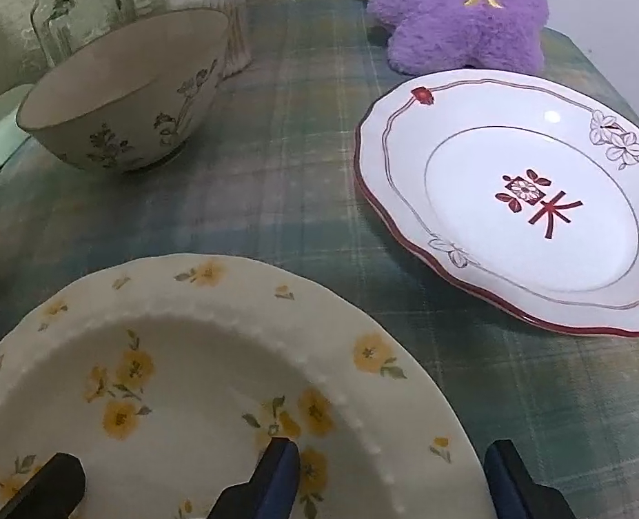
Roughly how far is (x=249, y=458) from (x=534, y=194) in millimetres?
175

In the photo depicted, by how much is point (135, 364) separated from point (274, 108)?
18.5 centimetres

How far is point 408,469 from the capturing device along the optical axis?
95 millimetres

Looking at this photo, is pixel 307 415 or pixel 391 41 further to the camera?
pixel 391 41

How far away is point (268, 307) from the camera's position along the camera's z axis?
13.0cm

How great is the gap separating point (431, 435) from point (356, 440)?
0.02 m

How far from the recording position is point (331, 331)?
0.402 ft

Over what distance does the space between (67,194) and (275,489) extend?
0.24 metres

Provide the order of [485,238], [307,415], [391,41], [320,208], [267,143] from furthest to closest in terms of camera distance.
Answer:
[391,41], [267,143], [320,208], [485,238], [307,415]

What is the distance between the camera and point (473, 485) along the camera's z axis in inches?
3.51

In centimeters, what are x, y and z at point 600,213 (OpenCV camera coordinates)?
(14.0, -3.0, 18.2)

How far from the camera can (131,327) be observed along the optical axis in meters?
0.13

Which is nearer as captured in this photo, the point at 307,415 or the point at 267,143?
the point at 307,415

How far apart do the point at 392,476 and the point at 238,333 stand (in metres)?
0.06

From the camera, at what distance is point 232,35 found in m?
0.28

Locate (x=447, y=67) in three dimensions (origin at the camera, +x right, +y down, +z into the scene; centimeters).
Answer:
(8.2, -13.7, 26.6)

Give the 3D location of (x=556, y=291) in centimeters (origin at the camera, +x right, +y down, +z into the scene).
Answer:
(9.6, 1.0, 15.5)

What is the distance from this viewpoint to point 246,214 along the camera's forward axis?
20.4 centimetres

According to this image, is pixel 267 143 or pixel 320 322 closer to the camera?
pixel 320 322

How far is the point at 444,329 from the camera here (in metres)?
0.16

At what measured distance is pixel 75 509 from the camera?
116 mm

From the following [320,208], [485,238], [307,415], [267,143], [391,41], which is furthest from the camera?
[391,41]

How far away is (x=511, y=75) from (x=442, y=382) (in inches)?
7.32
